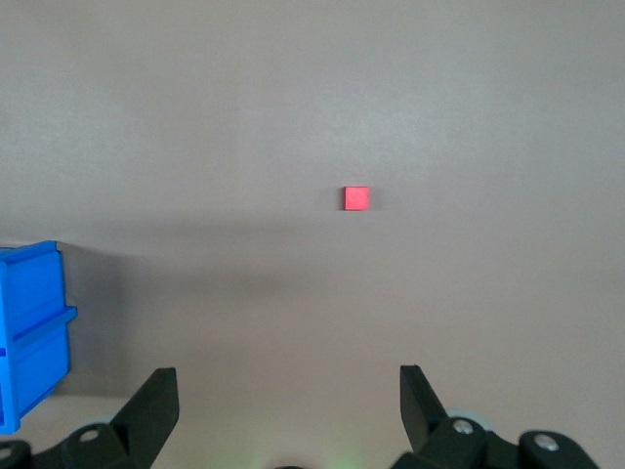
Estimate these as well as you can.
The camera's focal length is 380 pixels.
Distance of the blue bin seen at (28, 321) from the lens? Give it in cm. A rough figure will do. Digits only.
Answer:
56
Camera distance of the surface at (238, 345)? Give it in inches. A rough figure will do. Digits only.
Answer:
26
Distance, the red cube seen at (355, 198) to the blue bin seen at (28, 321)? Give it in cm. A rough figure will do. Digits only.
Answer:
52
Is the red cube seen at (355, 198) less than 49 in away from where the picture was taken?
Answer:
yes
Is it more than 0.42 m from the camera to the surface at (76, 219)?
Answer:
yes
